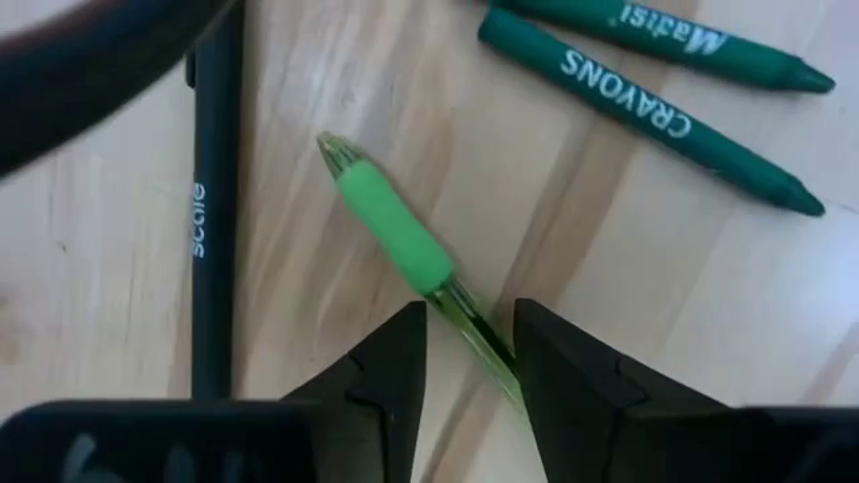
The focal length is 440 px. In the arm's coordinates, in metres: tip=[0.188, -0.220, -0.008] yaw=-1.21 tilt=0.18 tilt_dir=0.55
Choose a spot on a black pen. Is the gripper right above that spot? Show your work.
Black pen: at (216, 228)
Spot straight below the gripper: (472, 321)
Error right in the picture ≈ -0.065 m
Error up in the picture ≈ 0.023 m
Picture right, in the arm's axes = (cos(yaw), sin(yaw)) = (cos(-1.21), sin(-1.21)) = (0.353, -0.936)
Picture up, in the arm's axes = (-sin(yaw), cos(yaw)) = (0.936, 0.353)
Move = error right * picture right + error up * picture up = -0.065 * (0.353, -0.936) + 0.023 * (0.936, 0.353) = (-0.001, 0.069) m
Target = tip + move = (0.188, -0.220) + (-0.001, 0.069) = (0.187, -0.151) m
Distance to move = sqrt((-0.001)^2 + 0.069^2) = 0.069 m
Lined up (within 0.02 m)? 0.069 >= 0.02, so no
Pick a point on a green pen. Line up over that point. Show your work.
Green pen: at (396, 234)
Spot straight below the gripper: (472, 321)
Error right in the picture ≈ -0.018 m
Error up in the picture ≈ 0.023 m
Picture right, in the arm's axes = (cos(yaw), sin(yaw)) = (cos(-1.21), sin(-1.21)) = (0.353, -0.936)
Picture up, in the arm's axes = (-sin(yaw), cos(yaw)) = (0.936, 0.353)
Move = error right * picture right + error up * picture up = -0.018 * (0.353, -0.936) + 0.023 * (0.936, 0.353) = (0.015, 0.025) m
Target = tip + move = (0.188, -0.220) + (0.015, 0.025) = (0.203, -0.195) m
Distance to move = sqrt(0.015^2 + 0.025^2) = 0.029 m
Lined up before the move (within 0.02 m)? 0.029 >= 0.02, so no
